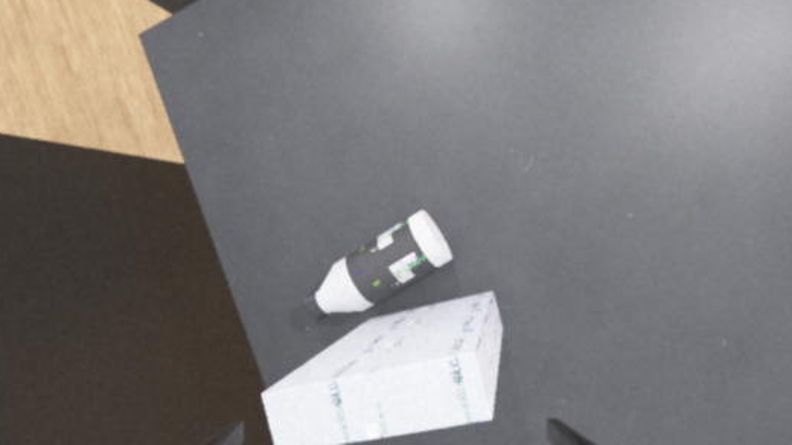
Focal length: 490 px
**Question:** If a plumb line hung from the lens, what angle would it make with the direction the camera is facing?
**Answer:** 14°

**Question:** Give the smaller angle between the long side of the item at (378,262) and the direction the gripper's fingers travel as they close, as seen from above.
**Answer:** 31°

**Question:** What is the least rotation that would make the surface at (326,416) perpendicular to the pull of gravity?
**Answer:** 0°

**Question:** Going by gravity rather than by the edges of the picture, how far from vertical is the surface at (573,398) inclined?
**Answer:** 90°

